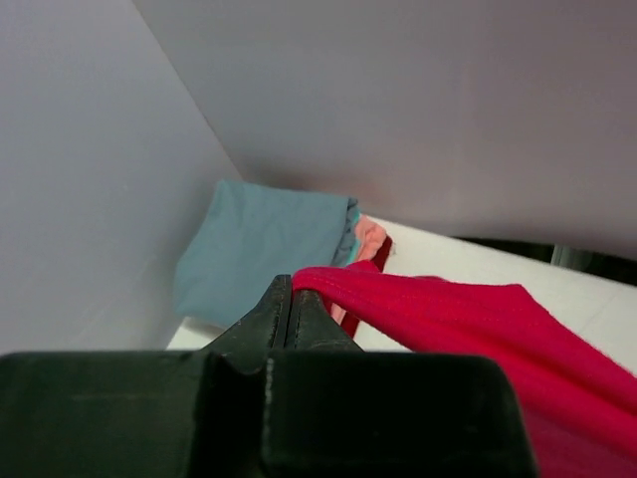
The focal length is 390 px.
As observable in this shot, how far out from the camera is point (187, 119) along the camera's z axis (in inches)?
22.79

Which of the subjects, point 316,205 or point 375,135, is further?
point 316,205

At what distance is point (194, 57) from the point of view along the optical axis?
505 millimetres

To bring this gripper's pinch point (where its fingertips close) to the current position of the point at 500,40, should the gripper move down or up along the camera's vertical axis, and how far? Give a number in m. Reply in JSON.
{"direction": "up", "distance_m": 0.197}

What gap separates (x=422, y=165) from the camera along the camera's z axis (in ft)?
1.731

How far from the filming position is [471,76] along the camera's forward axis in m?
0.387

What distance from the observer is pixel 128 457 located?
0.029 metres

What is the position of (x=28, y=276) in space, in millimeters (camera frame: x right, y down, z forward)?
(-321, 38, 439)

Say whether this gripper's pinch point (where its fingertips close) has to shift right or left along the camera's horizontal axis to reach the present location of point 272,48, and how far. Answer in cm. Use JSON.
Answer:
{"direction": "left", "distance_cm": 4.0}

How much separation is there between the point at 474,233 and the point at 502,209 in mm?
82

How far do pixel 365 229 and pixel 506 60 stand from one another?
277 millimetres

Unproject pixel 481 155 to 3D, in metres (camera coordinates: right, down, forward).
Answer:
(0.206, -0.105, 0.470)

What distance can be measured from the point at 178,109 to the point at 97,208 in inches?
7.19

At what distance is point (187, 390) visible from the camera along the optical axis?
0.036 metres

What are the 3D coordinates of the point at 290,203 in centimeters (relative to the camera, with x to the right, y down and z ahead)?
(-3.1, -5.8, 57.7)

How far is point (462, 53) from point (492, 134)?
4.22 inches

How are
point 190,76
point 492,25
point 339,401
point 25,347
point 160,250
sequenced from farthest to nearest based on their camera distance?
point 160,250, point 190,76, point 25,347, point 492,25, point 339,401

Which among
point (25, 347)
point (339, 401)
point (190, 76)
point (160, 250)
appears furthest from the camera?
point (160, 250)

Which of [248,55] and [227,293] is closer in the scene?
[248,55]

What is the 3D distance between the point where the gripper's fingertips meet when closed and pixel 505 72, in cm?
34.2

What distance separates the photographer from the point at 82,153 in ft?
1.494

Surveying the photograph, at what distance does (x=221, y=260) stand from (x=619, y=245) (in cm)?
53.2

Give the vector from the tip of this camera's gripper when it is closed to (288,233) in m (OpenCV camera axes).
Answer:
(-0.026, -0.030, 0.392)

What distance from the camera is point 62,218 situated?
45.6 cm

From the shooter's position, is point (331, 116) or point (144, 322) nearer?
point (331, 116)

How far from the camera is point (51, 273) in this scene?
461 mm

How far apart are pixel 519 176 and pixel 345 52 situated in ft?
0.839
